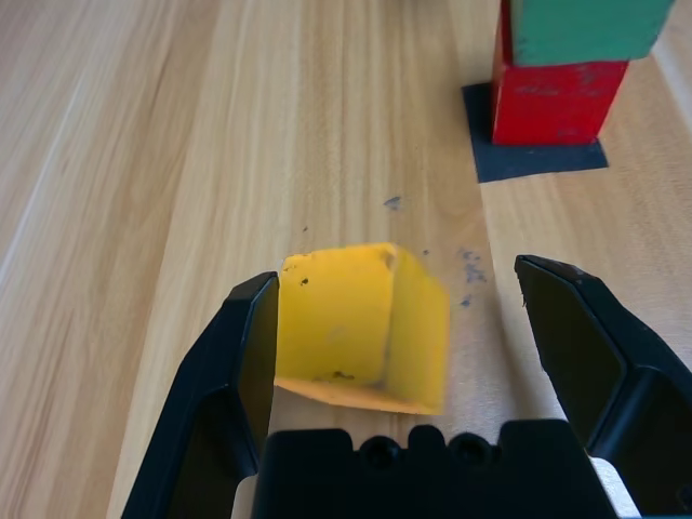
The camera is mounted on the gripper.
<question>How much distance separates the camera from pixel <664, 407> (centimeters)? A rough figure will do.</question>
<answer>7 cm.</answer>
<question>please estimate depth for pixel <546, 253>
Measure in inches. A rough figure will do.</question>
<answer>6 in.</answer>
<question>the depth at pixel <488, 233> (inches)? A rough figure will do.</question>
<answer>6 in.</answer>
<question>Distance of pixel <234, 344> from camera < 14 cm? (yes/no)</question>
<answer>Yes.</answer>
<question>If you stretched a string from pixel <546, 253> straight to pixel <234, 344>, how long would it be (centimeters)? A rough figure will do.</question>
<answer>12 cm.</answer>
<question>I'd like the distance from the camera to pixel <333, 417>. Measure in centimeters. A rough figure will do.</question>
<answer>14 cm.</answer>
